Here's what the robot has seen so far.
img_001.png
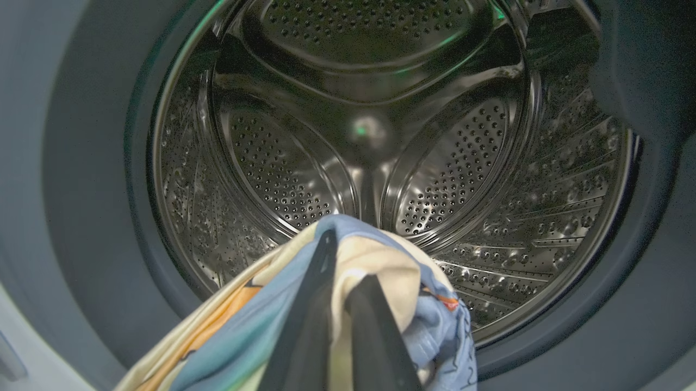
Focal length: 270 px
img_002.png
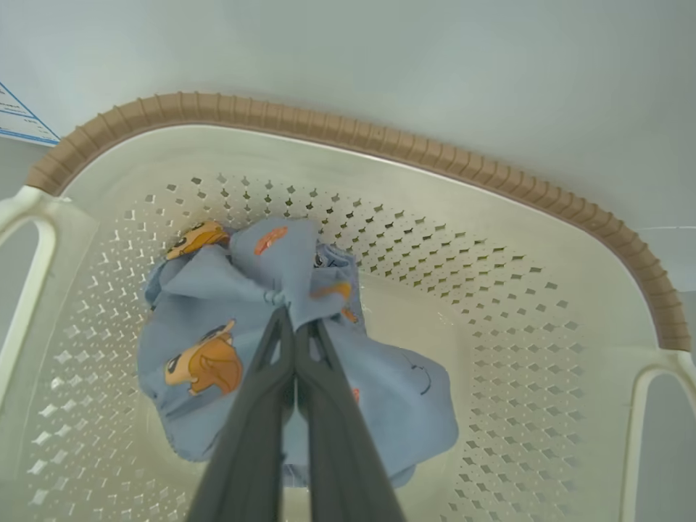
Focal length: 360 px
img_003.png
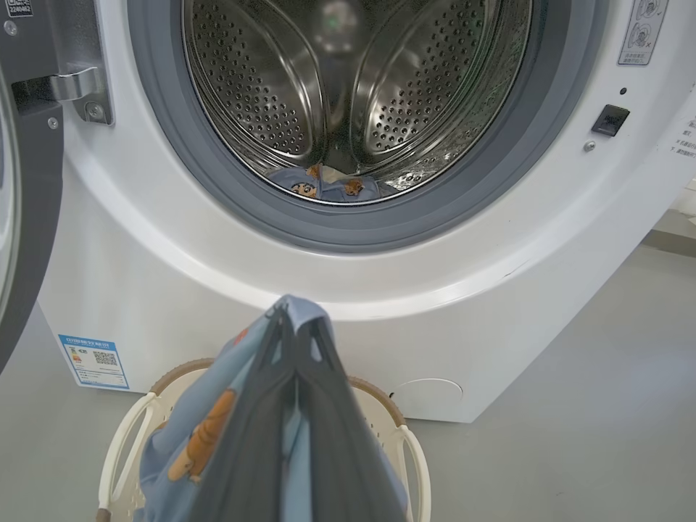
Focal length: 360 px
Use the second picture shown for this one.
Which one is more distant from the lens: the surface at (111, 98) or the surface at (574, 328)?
The surface at (574, 328)
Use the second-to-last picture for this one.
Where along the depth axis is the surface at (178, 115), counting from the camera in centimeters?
13.6 centimetres
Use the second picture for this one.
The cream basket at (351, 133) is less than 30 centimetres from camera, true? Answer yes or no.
Yes
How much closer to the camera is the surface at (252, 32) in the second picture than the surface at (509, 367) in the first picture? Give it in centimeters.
9.6 centimetres
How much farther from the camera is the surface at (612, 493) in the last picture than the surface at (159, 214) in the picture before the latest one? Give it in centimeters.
37.9 centimetres
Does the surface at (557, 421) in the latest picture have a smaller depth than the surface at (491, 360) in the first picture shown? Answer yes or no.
No
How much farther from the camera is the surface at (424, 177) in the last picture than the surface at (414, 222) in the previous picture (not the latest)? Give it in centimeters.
13.9 centimetres
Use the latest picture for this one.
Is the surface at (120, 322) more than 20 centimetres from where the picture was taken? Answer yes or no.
Yes
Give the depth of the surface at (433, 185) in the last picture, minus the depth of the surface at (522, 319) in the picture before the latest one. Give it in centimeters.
10.3 centimetres
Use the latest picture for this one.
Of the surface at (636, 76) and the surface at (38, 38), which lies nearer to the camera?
The surface at (38, 38)
